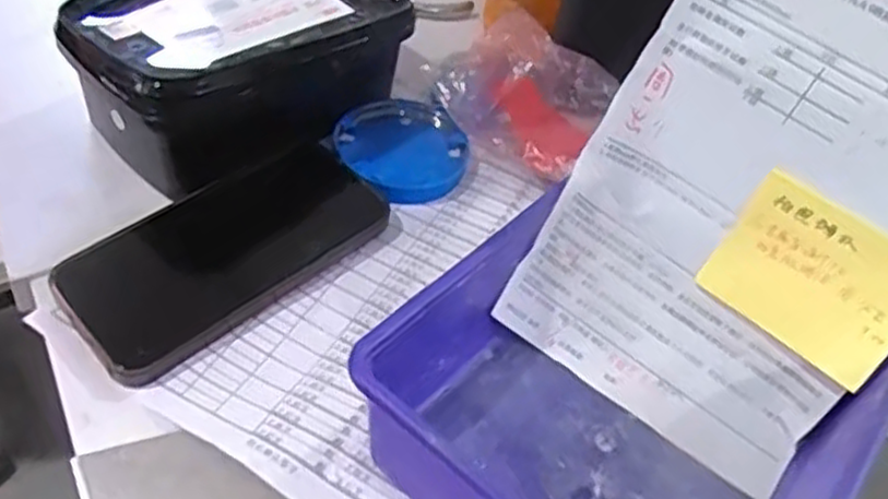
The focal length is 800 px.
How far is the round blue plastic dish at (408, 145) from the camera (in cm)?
46.4
